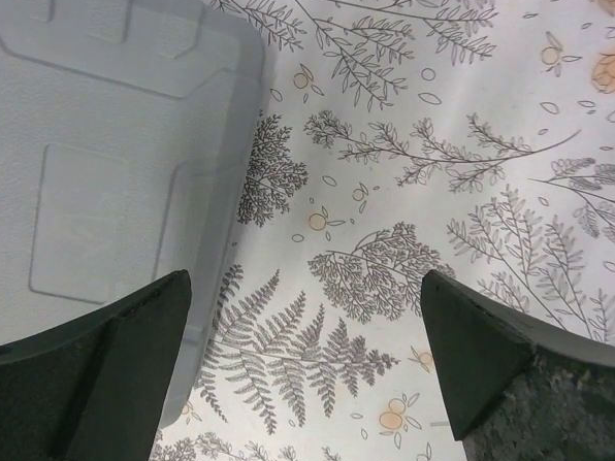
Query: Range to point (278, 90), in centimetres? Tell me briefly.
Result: The distance between the lens and point (278, 90) is 20.4 centimetres.
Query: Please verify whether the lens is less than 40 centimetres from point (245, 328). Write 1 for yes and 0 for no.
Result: 1
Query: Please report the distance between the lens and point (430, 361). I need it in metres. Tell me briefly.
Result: The depth of point (430, 361) is 0.220 metres.
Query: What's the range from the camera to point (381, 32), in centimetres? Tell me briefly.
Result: From the viewpoint of this photo, point (381, 32) is 19.3 centimetres away.
